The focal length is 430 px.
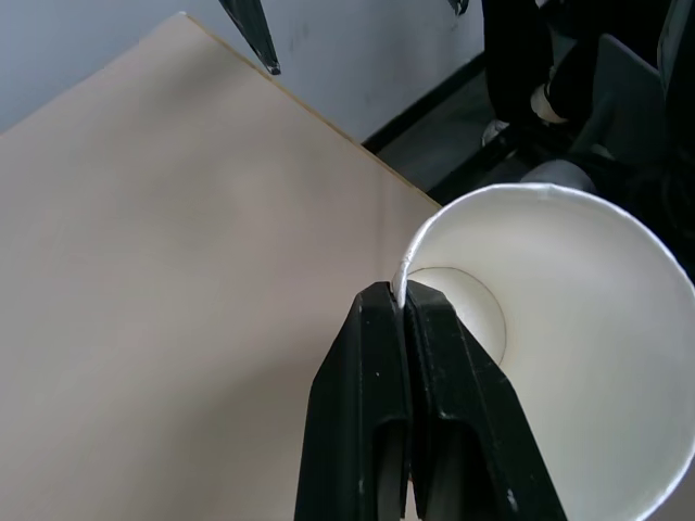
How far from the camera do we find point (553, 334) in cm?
13.4

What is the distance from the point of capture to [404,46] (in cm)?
97.9

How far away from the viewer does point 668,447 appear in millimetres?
84

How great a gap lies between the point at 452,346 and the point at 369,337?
0.52 inches

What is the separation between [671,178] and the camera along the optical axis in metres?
0.357

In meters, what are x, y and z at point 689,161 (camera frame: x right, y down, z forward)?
(0.254, -0.076, 0.314)

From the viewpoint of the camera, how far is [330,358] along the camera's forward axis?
0.071m

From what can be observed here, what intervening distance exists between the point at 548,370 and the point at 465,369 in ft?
0.281

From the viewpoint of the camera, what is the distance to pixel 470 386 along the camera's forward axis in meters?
0.062

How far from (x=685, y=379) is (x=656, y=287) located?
0.065 ft

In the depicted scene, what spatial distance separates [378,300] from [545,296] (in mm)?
77

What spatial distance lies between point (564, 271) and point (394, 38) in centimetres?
96.8

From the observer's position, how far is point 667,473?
0.266 feet

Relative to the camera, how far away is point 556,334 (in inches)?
5.20

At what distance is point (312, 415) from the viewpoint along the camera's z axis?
6.2cm

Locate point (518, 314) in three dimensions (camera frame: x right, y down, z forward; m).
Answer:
(0.058, 0.018, 0.146)

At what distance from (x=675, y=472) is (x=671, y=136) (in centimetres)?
31.8

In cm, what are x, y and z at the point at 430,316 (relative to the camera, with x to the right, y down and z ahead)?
(1.4, 0.9, 7.3)
